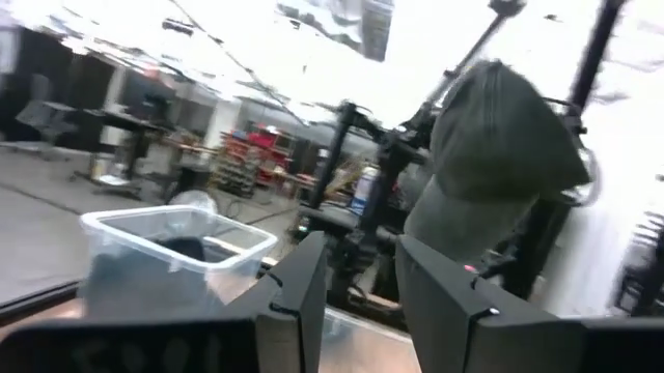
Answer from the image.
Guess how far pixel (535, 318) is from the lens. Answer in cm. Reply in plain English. Pixel (535, 318) lies at roughly 5.7 cm from the camera.
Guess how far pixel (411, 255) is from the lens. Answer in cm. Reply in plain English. Pixel (411, 255) lies at roughly 8.9 cm from the camera.
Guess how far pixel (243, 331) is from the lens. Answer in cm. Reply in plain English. Pixel (243, 331) lies at roughly 3.5 cm from the camera.
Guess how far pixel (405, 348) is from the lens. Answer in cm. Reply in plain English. Pixel (405, 348) lies at roughly 61.1 cm from the camera.
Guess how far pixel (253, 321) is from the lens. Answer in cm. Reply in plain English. Pixel (253, 321) lies at roughly 3.5 cm from the camera.
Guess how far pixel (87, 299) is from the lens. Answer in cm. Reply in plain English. Pixel (87, 299) lies at roughly 42.6 cm from the camera.
